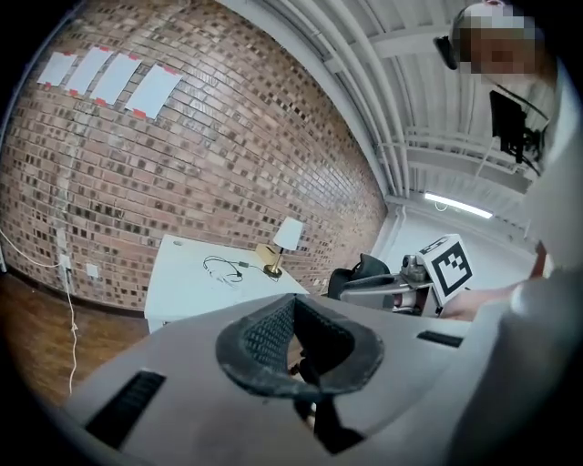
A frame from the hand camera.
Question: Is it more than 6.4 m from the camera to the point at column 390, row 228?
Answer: nope

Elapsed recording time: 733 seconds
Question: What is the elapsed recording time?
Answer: 733 seconds

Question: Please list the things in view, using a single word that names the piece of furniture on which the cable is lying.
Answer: Table

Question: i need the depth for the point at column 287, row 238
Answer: 0.81 m

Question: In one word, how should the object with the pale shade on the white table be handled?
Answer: Carefully

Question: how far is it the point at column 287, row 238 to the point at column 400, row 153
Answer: 2.00 m

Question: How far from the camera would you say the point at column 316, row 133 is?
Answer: 1.10 m

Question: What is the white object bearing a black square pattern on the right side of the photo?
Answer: It is a cube-shaped fiducial marker.

